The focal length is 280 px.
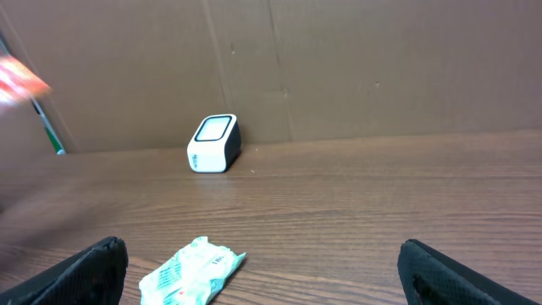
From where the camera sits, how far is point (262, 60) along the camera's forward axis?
0.603m

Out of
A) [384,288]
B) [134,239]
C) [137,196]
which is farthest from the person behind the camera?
[137,196]

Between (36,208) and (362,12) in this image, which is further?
(36,208)

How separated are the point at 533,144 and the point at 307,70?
418 millimetres

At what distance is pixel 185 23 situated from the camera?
0.619m

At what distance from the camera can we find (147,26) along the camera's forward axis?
65.1 centimetres

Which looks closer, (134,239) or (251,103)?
(134,239)

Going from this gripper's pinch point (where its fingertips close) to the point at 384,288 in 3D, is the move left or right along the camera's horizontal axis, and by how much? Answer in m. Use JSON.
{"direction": "right", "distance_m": 0.117}

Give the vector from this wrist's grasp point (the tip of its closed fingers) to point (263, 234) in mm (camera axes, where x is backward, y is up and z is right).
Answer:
(-288, -81, -6)

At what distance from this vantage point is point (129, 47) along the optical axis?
694mm

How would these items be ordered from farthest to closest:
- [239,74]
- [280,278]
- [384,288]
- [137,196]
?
1. [239,74]
2. [137,196]
3. [280,278]
4. [384,288]

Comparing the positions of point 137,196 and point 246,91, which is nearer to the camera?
point 137,196

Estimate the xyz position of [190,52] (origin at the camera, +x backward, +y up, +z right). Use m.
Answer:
(-0.646, 0.232, -0.183)

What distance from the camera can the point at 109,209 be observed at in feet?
1.718

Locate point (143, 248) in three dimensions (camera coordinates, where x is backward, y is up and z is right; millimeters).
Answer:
(-401, -143, -184)

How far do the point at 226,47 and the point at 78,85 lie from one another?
1.696 feet

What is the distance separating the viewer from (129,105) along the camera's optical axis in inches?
30.70

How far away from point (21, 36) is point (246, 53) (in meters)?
0.712

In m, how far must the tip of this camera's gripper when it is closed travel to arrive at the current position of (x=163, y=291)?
0.241

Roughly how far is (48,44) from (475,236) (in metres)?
1.066

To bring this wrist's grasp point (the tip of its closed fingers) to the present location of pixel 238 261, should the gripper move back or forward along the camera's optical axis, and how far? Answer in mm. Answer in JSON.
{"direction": "forward", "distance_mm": 233}

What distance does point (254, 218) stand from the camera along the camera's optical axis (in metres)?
0.419

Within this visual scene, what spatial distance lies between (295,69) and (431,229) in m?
0.400

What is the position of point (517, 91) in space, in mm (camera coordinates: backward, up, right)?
(-490, 108, 449)

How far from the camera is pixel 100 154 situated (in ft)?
2.770

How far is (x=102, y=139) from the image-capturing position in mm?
886

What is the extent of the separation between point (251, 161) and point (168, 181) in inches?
7.15
